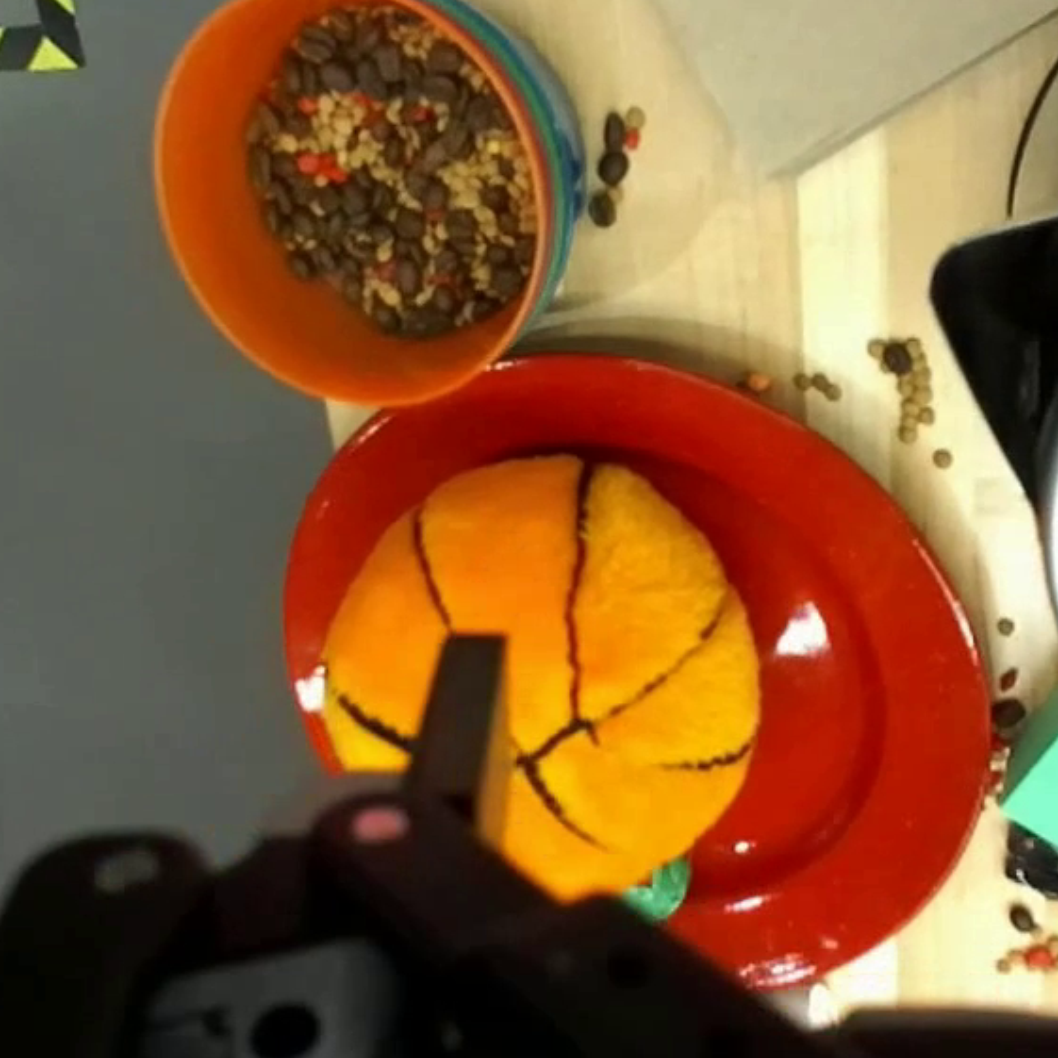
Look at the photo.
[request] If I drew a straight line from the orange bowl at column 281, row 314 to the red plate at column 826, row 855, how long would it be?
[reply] 26.3 cm.
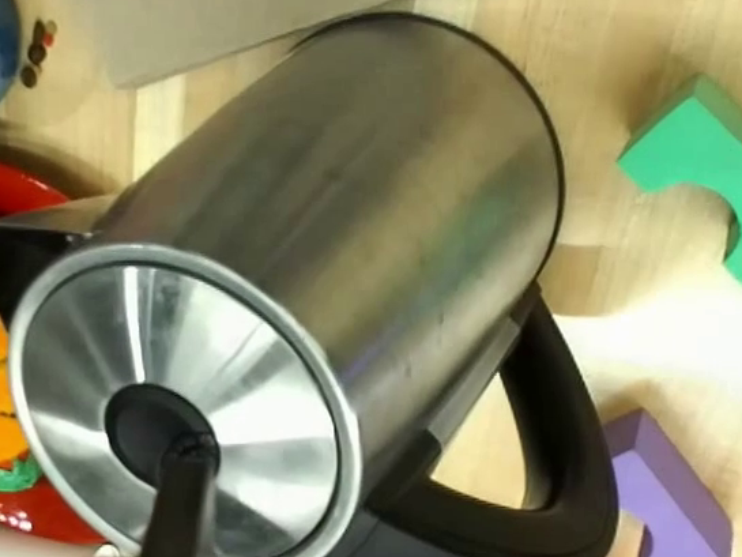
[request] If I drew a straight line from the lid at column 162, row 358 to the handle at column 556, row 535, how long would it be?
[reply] 14.8 cm.
